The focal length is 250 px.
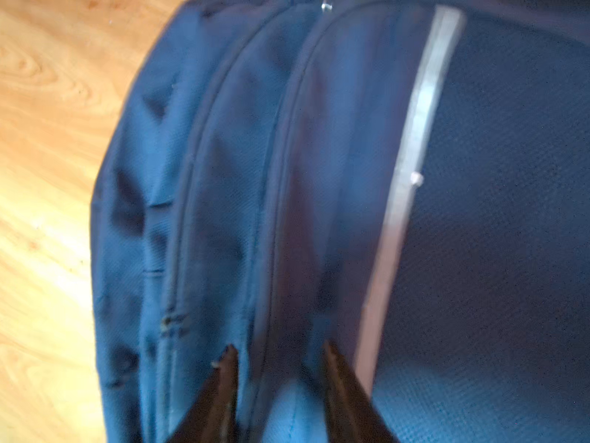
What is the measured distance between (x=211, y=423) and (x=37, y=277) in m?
0.235

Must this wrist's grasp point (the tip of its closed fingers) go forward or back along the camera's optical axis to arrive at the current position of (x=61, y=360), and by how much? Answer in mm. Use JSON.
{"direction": "forward", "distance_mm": 96}

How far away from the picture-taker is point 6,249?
0.647 feet

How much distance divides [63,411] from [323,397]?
22.4 cm

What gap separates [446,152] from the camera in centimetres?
10.4

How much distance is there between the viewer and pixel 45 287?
0.194 metres

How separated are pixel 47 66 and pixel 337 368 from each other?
0.306m

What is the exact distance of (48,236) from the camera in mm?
195

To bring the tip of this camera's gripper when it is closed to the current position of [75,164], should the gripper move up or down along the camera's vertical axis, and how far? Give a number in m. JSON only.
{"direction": "up", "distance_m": 0.092}

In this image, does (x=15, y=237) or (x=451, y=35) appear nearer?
(x=451, y=35)

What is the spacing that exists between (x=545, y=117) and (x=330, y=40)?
0.295 ft

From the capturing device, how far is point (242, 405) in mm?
93

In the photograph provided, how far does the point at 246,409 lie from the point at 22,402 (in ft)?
0.776

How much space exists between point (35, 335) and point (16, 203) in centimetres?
10.4

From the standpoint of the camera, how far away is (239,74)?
102 millimetres

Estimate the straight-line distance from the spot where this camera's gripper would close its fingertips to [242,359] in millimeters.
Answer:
20

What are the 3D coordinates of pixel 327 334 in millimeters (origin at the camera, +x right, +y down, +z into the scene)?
(14, 47, 114)

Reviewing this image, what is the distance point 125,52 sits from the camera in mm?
193

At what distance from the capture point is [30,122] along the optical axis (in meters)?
0.198

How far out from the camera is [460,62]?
0.104 metres

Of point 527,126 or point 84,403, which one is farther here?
point 84,403

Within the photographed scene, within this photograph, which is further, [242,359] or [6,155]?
[6,155]

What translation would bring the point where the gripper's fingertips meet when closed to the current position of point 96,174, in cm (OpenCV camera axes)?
(-15.6, -8.4, 9.7)

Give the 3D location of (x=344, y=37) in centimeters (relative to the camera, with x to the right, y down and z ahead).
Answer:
(2.1, -7.2, 10.2)

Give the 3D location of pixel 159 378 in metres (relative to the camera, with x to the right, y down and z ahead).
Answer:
(-0.060, 0.065, 0.108)
